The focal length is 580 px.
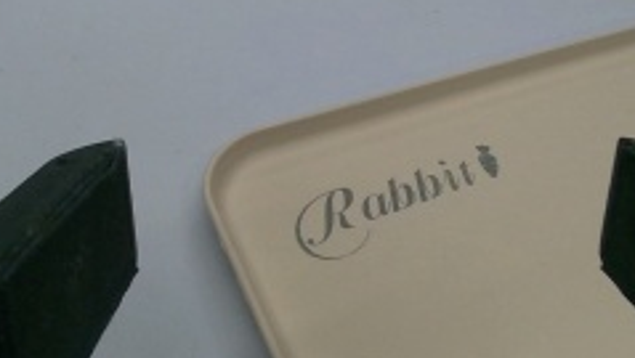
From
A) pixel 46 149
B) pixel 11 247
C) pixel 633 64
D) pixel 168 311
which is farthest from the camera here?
pixel 633 64

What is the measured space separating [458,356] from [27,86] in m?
0.23

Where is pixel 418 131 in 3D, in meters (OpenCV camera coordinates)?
(0.047, -0.023, 0.268)

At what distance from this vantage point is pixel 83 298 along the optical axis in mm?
82

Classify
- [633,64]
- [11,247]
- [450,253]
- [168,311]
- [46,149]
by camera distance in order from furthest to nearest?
[633,64] → [46,149] → [450,253] → [168,311] → [11,247]

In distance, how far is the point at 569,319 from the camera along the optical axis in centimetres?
20.5

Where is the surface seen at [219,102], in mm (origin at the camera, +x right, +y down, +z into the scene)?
(-48, -38, 278)

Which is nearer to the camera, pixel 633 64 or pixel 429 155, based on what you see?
pixel 429 155

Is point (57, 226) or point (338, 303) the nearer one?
point (57, 226)

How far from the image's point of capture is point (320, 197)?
23.7 cm

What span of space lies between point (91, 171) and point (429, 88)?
21.5 cm

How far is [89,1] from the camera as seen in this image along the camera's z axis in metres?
0.34

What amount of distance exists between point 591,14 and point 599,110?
0.342 ft

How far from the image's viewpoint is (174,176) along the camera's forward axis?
9.56 inches

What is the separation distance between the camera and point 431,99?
0.918ft

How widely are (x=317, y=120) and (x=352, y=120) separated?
1.8cm

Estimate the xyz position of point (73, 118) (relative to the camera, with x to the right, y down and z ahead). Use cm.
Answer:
(-11.4, -2.9, 26.4)

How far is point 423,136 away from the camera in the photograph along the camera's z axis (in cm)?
26.5

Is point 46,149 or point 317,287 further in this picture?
point 46,149

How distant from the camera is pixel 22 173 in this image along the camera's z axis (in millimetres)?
239

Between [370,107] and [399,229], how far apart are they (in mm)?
67

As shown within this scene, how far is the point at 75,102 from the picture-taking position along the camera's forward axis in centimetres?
27.2

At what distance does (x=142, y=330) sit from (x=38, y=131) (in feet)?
0.39
